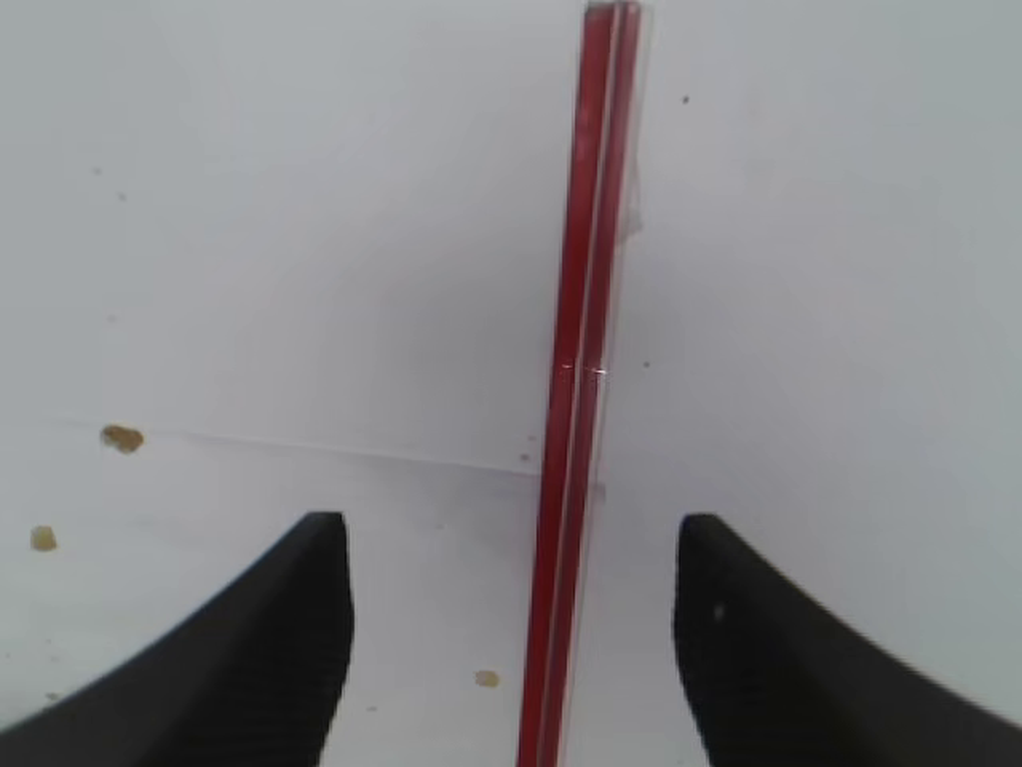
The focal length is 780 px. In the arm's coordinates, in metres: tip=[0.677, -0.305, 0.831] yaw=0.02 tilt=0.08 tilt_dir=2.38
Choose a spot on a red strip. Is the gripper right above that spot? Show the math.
Red strip: pixel (583, 401)
Going straight down, the gripper lands at: (528, 428)
Offset right in the picture: about 0.012 m
Offset up in the picture: about 0.007 m
Picture right, in the arm's axes = (cos(yaw), sin(yaw)) = (cos(0.02), sin(0.02)) = (1.000, 0.020)
Picture up, in the arm's axes = (-sin(yaw), cos(yaw)) = (-0.020, 1.000)
Move = offset right * picture right + offset up * picture up = 0.012 * (1.000, 0.020) + 0.007 * (-0.020, 1.000) = (0.012, 0.007) m
Target = tip + move = (0.677, -0.305) + (0.012, 0.007) = (0.689, -0.298) m
Distance to move = sqrt(0.012^2 + 0.007^2) = 0.014 m
Lined up (within 0.02 m)? 0.014 < 0.02, so yes
